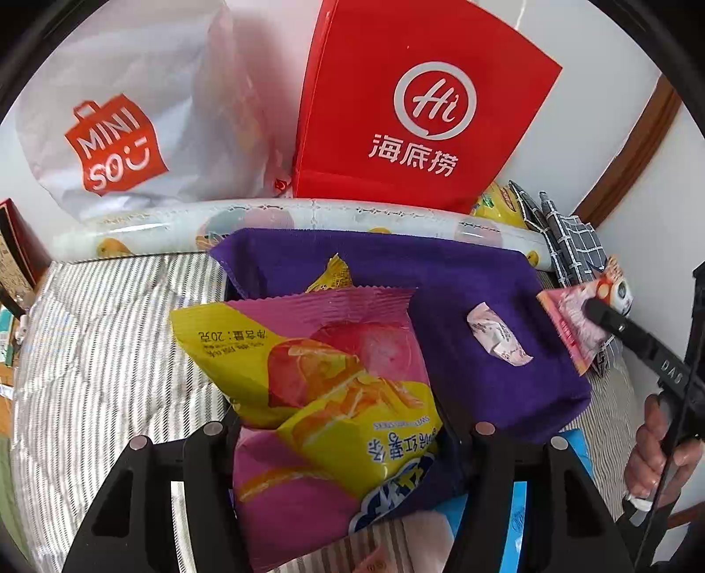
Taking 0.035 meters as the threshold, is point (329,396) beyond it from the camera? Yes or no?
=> yes
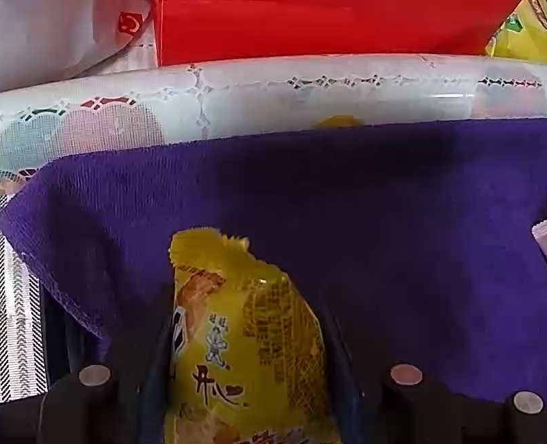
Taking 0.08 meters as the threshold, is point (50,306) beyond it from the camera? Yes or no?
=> yes
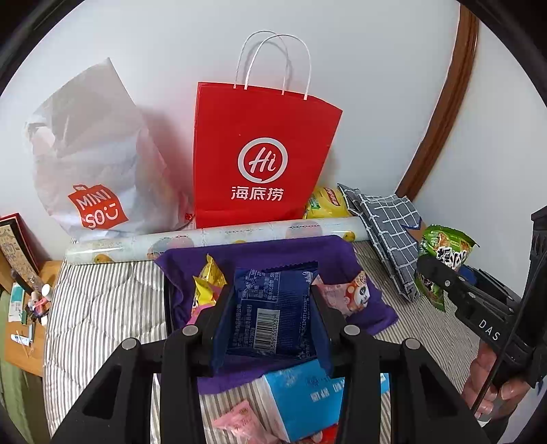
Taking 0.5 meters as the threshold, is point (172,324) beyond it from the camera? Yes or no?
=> no
